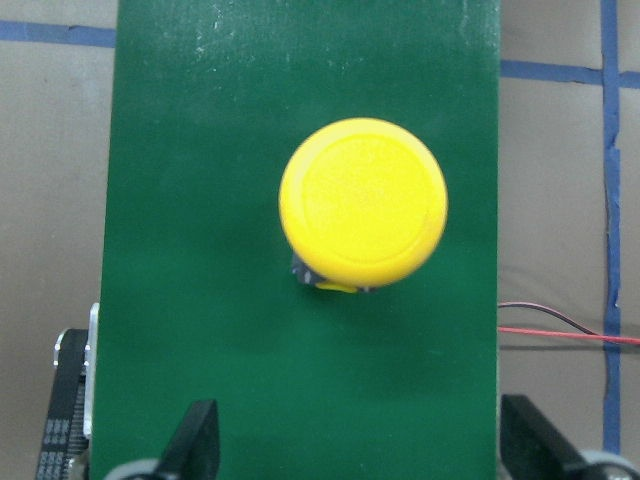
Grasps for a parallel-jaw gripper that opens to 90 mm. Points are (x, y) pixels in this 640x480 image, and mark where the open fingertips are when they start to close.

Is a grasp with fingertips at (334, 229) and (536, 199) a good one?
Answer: No

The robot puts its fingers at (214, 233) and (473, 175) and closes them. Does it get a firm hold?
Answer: Yes

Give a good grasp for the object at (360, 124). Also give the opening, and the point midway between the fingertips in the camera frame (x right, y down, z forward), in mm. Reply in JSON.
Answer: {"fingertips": [[279, 134], [420, 292]], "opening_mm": 68, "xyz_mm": [9, -9, 149]}

